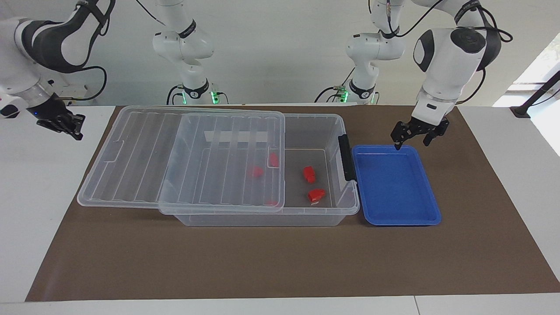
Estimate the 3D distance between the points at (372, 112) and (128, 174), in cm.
101.2
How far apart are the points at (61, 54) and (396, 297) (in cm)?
105.2
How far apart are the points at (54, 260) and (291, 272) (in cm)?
73.1
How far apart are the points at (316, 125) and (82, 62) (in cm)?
83.7
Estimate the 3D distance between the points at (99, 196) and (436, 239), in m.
1.054
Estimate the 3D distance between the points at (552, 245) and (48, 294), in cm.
158.8
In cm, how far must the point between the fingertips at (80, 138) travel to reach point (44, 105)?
17.3
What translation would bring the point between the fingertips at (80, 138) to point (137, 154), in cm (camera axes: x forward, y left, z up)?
2.0, -16.5, -5.1
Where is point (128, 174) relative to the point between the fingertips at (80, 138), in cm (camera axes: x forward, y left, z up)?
-2.1, -16.0, -11.2
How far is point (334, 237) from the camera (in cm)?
89.4
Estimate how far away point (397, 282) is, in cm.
80.9
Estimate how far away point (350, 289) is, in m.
0.797
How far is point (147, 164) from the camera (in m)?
0.823
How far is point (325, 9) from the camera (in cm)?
151.1
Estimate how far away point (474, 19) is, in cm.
65.7
